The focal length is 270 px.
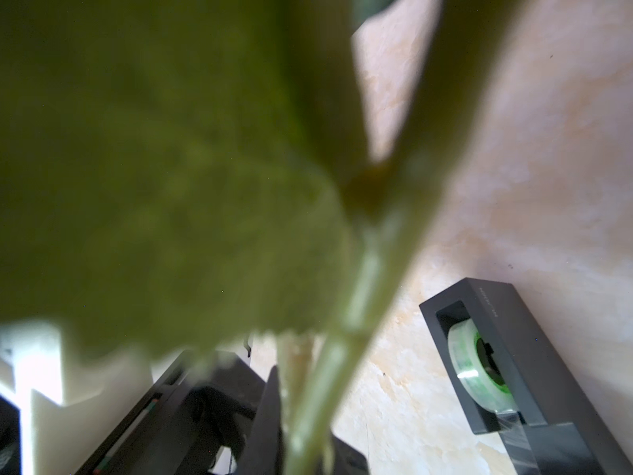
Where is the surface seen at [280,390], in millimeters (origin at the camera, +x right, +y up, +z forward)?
(-11, -41, 78)

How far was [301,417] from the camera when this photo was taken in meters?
0.070

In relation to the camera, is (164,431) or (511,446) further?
(511,446)

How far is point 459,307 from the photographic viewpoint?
200 mm

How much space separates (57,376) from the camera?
0.216 ft

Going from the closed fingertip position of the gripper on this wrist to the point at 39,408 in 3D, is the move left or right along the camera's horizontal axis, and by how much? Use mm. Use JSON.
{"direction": "left", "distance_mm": 75}

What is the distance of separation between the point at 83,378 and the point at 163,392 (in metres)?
0.064

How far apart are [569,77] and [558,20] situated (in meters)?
0.049

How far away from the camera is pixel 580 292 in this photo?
0.624ft

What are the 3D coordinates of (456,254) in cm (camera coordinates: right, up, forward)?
(12.9, -1.4, 26.3)

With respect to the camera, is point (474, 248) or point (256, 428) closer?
point (256, 428)

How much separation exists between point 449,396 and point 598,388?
0.099 m

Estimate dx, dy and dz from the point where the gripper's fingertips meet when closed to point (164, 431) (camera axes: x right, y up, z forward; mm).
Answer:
(-56, -29, 13)

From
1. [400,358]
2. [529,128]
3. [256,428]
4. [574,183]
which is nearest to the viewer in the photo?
[256,428]

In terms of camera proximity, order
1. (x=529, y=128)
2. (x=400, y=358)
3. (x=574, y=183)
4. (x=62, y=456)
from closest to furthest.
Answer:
(x=62, y=456)
(x=574, y=183)
(x=529, y=128)
(x=400, y=358)

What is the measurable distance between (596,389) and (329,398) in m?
0.199

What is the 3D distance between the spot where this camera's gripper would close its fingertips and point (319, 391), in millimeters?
24

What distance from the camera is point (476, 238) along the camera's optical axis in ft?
0.819

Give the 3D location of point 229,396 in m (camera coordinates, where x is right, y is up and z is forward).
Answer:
(-0.042, -0.070, 0.126)

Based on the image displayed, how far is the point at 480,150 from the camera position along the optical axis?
0.258 metres

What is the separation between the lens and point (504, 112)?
0.800ft

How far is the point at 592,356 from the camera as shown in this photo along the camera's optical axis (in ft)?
0.600

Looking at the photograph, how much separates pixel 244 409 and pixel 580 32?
1.054ft

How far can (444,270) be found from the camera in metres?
0.270

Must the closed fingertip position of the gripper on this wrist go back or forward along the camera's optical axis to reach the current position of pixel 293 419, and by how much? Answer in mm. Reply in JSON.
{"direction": "back", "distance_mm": 27}

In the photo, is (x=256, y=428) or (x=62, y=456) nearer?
(x=256, y=428)

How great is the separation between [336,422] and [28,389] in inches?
14.59
